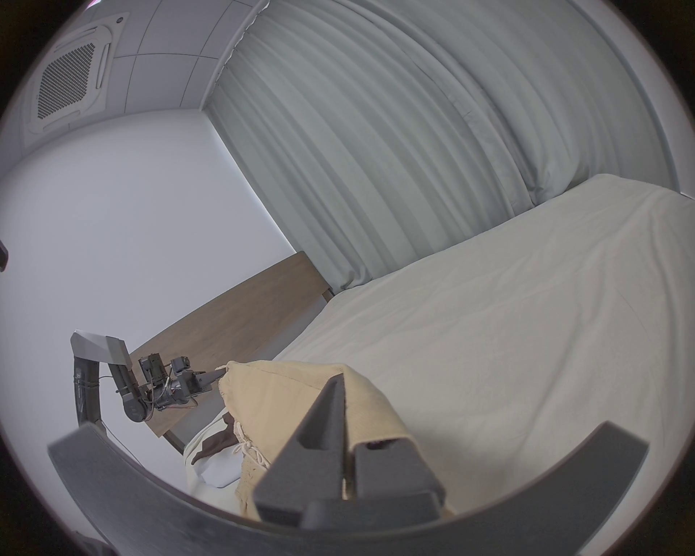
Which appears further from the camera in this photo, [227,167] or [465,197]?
[227,167]

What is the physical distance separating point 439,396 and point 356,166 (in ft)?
3.876

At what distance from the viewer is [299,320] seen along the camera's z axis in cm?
127.8

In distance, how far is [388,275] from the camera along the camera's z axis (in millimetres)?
1204

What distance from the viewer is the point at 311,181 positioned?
1196 millimetres

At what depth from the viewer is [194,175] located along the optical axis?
111.9cm

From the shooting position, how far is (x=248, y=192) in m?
1.443

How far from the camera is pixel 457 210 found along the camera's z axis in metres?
0.895

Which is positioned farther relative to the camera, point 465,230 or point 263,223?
point 263,223

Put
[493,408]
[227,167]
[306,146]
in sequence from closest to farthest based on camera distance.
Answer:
[493,408] → [306,146] → [227,167]

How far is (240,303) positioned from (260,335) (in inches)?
8.99

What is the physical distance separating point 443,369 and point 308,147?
140.9 cm

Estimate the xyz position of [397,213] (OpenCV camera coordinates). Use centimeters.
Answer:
(30.4, -39.4, 108.0)

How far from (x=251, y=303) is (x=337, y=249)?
0.707m

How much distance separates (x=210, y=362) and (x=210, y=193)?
1218mm

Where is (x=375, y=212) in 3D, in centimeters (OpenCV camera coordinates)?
(17.7, -41.1, 111.9)

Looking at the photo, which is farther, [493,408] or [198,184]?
[198,184]

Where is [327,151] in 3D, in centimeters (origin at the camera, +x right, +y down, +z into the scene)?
(-12.3, -80.0, 104.2)

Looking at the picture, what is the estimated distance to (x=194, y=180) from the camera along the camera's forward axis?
1109 mm

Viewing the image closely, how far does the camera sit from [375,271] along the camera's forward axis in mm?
1336

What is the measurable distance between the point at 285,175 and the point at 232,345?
1219mm

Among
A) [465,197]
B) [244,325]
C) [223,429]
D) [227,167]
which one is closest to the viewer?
[223,429]

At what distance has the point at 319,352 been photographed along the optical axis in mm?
758
